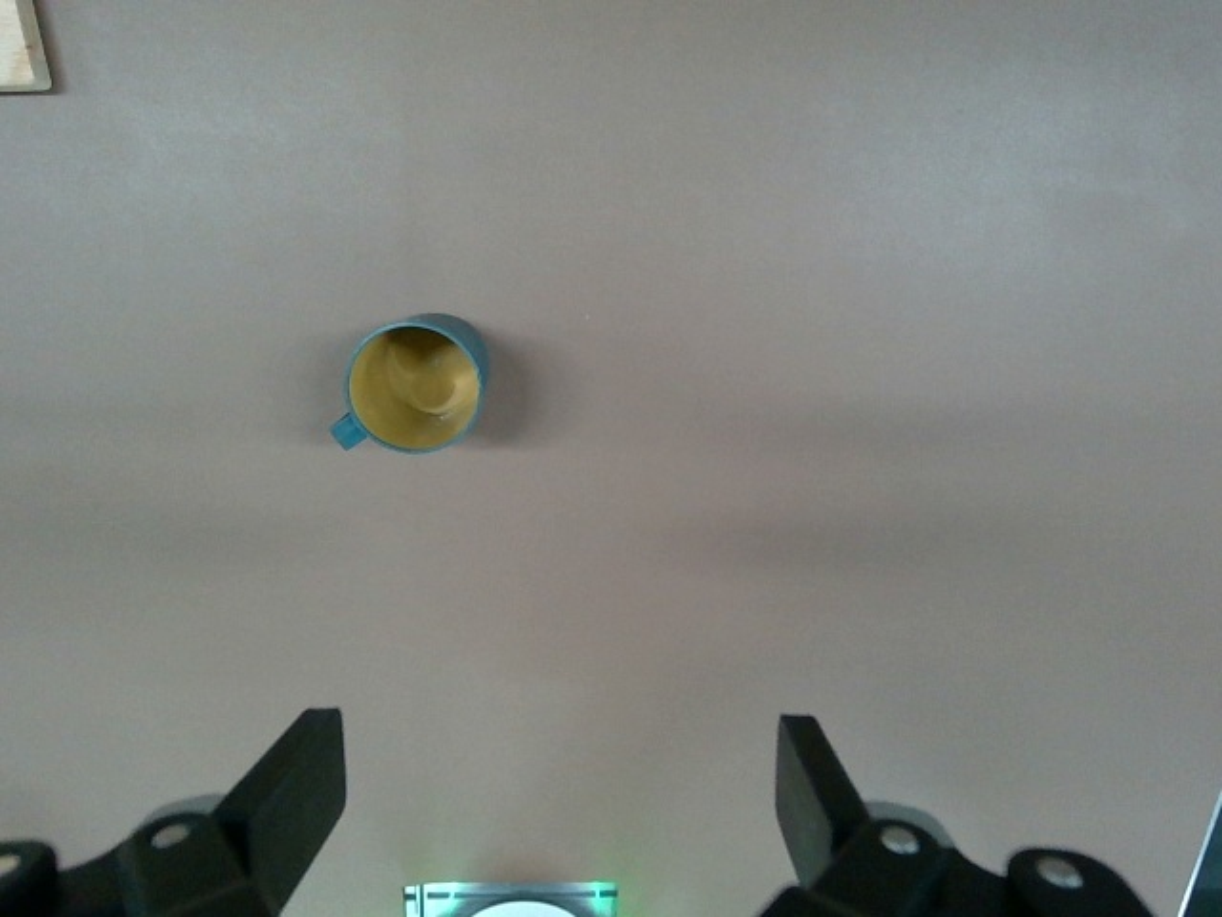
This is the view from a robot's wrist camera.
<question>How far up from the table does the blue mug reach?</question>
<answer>Its top is 0.087 meters up.</answer>
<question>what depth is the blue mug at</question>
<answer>0.540 meters.</answer>
